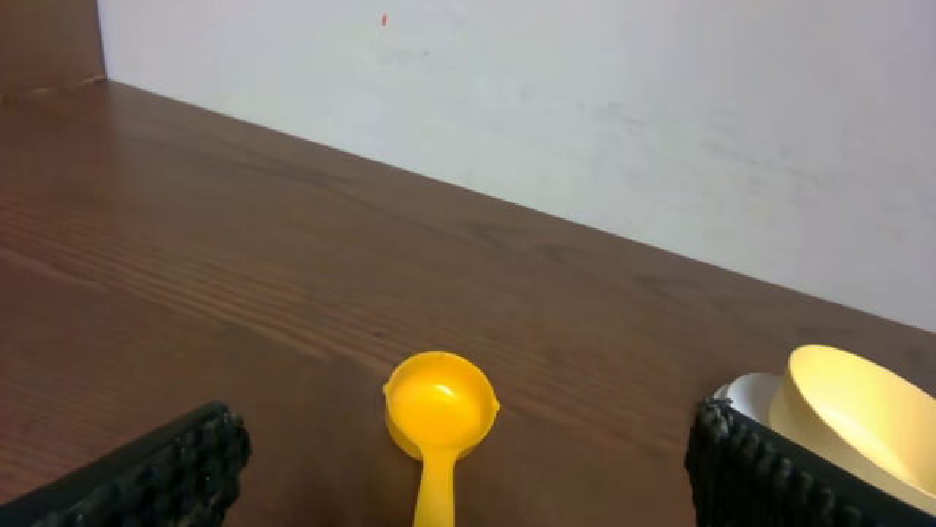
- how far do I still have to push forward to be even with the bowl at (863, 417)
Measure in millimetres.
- 176 mm
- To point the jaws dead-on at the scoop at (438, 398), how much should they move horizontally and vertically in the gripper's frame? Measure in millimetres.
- 21 mm to the left / 142 mm down
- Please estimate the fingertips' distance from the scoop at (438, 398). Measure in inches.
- 8.7 in
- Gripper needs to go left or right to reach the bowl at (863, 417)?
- right
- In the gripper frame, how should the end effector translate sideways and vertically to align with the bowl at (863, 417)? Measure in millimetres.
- 273 mm to the right / 168 mm down
